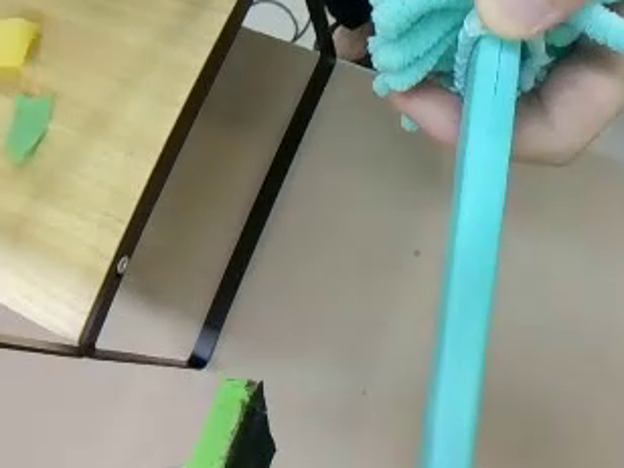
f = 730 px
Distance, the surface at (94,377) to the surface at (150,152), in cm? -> 20.8 centimeters
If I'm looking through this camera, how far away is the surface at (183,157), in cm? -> 45.0 centimeters
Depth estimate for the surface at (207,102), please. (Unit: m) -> 0.454 meters
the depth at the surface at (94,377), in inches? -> 17.1 inches
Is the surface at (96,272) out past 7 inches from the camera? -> yes
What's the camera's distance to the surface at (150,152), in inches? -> 11.0 inches
